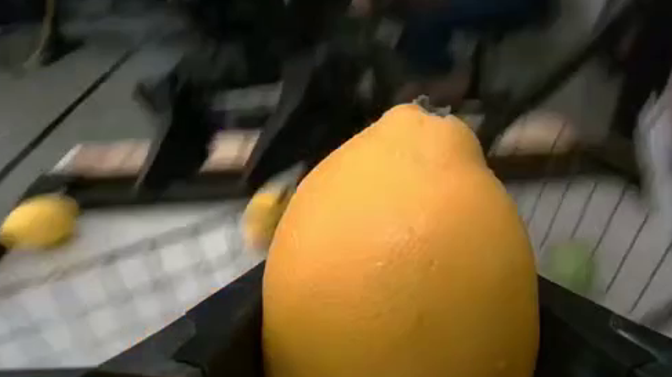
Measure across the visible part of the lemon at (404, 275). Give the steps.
Real size: about 4.9 cm
Opposite edges: (264, 275), (537, 275)
Apparent size = 537 - 264 = 273 px
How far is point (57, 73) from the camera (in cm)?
347.7
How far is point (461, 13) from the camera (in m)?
2.15
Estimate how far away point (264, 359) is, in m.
0.08
